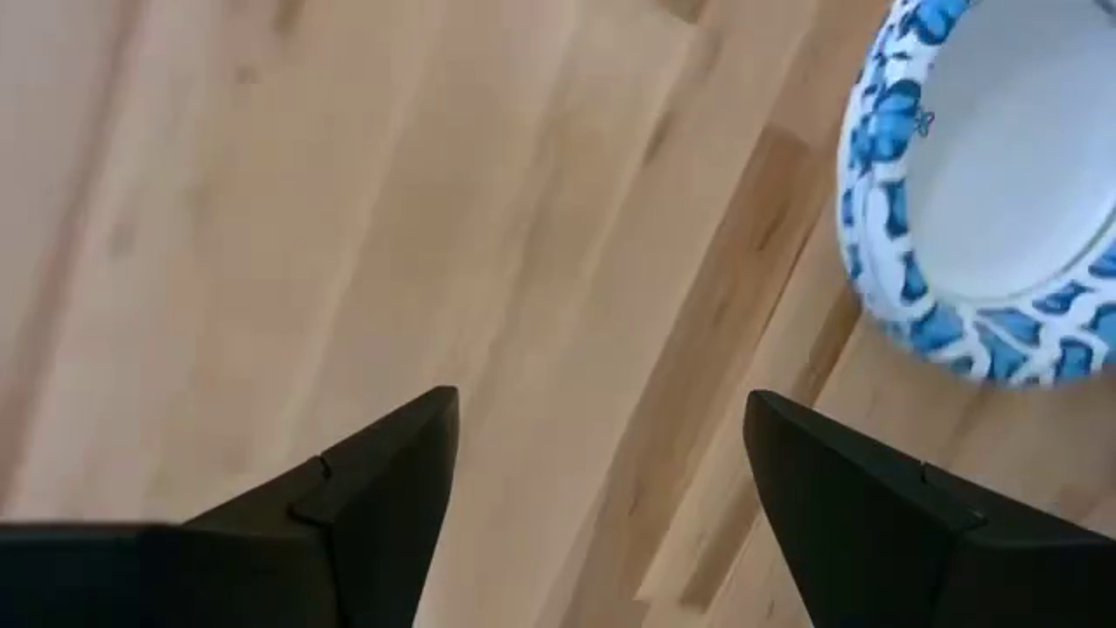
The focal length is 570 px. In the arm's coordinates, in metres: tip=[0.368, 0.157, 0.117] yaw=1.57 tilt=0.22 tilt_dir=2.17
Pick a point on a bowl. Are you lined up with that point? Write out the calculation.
Bowl: at (979, 156)
Going straight down, the gripper lands at: (529, 296)
Offset right in the picture ≈ 0.205 m
Offset up in the picture ≈ 0.059 m
Picture right, in the arm's axes = (cos(yaw), sin(yaw)) = (cos(1.57), sin(1.57)) = (0.001, 1.000)
Picture up, in the arm's axes = (-sin(yaw), cos(yaw)) = (-1.000, 0.001)
Move = offset right · picture right + offset up · picture up = 0.205 · (0.001, 1.000) + 0.059 · (-1.000, 0.001) = (-0.059, 0.205) m
Target = tip + move = (0.368, 0.157) + (-0.059, 0.205) = (0.309, 0.362) m
Length of the move = √((-0.059)² + 0.205²) = 0.213 m
Lined up (within 0.02 m)? 0.213 ≥ 0.02, so no
